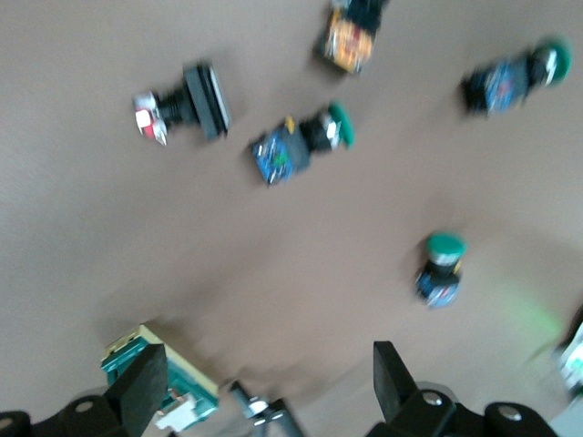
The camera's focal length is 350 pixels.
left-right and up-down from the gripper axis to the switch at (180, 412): Left: 9.5 cm and down: 14.3 cm.
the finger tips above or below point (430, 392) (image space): Above.
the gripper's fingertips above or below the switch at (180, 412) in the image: Above.
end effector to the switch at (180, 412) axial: 15.5 cm.
